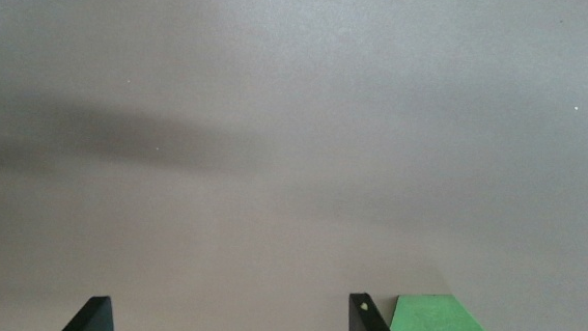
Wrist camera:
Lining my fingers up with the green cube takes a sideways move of 0.175 metres to the right.
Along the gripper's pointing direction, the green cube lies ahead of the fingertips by 0.189 metres.
